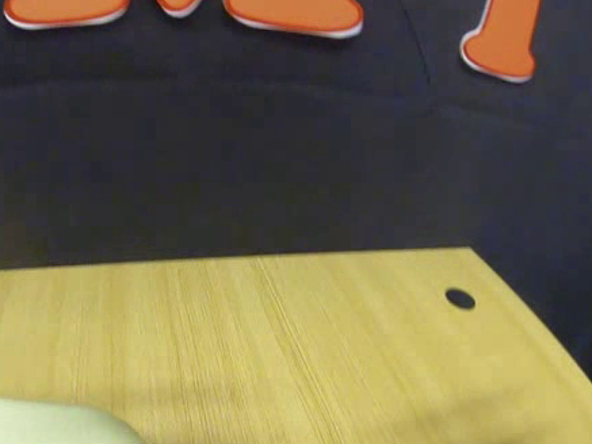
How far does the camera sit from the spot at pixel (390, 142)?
21.1 inches
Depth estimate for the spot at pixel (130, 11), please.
13.7 inches
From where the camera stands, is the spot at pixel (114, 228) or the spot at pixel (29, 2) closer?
The spot at pixel (29, 2)
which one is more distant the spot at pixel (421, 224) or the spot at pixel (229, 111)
The spot at pixel (421, 224)
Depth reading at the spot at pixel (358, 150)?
20.8 inches
